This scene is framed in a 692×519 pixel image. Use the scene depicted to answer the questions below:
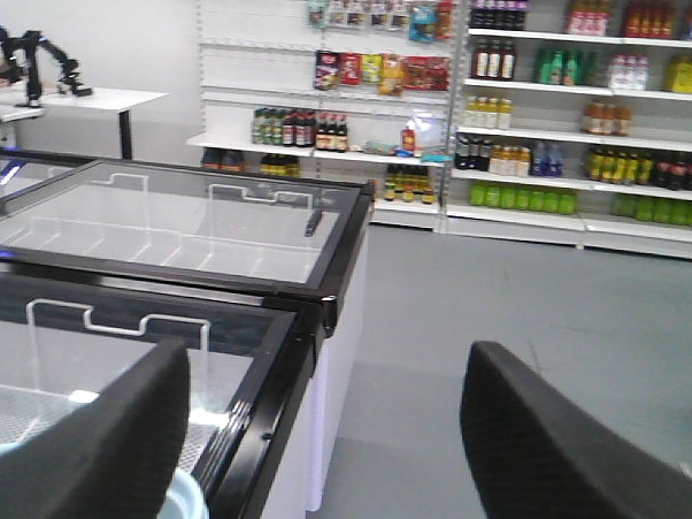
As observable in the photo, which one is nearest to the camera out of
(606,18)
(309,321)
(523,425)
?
(523,425)

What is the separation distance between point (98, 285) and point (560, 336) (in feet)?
7.40

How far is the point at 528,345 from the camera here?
262.7cm

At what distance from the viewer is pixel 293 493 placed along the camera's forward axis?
959 millimetres

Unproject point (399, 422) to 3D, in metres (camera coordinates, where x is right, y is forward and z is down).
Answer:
(0.188, 2.049, 0.578)

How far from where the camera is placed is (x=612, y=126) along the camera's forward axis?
3.75m

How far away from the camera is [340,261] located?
1.20 meters

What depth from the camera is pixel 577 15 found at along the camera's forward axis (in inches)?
134.58

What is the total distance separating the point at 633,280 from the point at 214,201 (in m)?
2.82

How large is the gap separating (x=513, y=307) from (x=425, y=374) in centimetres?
85.6

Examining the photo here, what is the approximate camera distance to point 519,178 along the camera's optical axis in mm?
3824

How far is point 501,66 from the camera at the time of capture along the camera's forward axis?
3.59 m

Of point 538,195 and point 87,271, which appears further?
point 538,195

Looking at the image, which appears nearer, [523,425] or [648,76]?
[523,425]

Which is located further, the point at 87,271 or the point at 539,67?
the point at 539,67

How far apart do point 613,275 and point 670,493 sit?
3.75m

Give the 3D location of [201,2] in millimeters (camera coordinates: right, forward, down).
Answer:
(-1034, 4008, -1840)

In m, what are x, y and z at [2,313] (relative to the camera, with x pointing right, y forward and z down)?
(-0.614, 1.018, 0.096)

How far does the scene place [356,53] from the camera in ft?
12.97

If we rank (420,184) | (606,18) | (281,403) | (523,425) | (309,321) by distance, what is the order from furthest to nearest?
(420,184)
(606,18)
(309,321)
(281,403)
(523,425)

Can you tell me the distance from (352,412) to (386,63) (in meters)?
2.69

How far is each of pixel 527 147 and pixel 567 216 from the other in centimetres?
55.4

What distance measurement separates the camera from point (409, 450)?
192.3 cm
